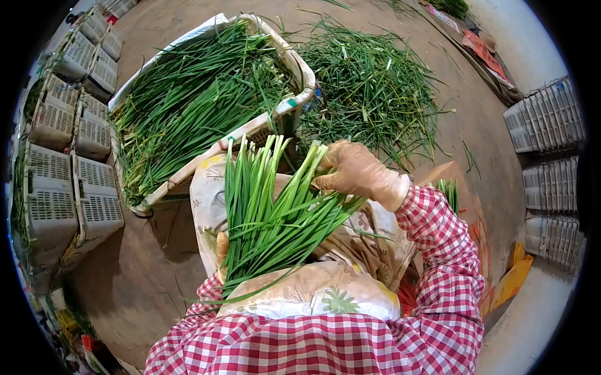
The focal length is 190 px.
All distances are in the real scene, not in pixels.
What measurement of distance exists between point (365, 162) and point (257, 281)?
0.758 feet

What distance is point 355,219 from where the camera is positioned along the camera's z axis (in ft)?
1.53

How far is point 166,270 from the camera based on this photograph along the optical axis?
75.6cm

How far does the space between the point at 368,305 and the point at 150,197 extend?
567 mm

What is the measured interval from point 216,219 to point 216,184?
0.230ft

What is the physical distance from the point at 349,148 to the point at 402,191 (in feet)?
0.31

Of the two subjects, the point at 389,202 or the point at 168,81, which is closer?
the point at 389,202

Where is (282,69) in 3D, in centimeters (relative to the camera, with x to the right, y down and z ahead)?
(-4.9, -37.1, 51.0)

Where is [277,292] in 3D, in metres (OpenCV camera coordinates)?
(-0.027, 0.134, 0.221)

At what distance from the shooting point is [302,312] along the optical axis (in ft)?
0.64

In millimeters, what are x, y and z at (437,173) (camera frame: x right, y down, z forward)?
(500, -57, 562)

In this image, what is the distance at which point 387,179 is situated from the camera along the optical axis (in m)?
0.23

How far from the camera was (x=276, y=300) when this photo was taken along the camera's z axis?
0.685ft

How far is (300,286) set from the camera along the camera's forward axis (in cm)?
24.1

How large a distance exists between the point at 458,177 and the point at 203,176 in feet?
2.63

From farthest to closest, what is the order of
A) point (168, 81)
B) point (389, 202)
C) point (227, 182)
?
point (168, 81)
point (227, 182)
point (389, 202)

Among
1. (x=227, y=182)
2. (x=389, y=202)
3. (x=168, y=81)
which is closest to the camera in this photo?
(x=389, y=202)

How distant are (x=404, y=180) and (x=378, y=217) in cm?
19.6

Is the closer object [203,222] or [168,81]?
[203,222]

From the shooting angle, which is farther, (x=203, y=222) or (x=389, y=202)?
(x=203, y=222)

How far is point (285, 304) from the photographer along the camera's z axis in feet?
0.66

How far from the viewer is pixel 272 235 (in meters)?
0.29

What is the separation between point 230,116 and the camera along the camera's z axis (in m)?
0.50
